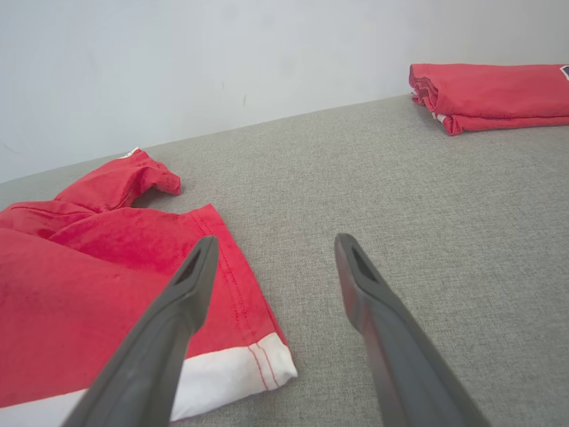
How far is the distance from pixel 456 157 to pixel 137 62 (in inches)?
23.22

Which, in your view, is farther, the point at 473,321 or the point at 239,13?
the point at 239,13

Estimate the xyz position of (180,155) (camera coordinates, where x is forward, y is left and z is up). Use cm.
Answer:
(38.8, 13.4, 7.5)

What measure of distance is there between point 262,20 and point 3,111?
0.585 m

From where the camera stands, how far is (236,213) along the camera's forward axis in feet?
0.825

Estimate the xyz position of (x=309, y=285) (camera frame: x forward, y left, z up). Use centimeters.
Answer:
(18.0, -1.6, -4.5)

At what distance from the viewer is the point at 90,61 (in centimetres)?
57.9

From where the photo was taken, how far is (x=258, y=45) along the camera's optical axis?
56.0cm

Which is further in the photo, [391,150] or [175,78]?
[175,78]

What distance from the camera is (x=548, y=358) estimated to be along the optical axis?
0.410 ft

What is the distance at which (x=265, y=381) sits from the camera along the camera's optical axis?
13.9 centimetres

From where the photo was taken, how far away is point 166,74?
1.935 feet

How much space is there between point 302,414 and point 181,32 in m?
0.626

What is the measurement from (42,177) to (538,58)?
87.1 centimetres

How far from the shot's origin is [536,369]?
0.123m

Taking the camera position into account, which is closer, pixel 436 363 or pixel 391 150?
pixel 436 363

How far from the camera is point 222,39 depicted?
0.556 meters
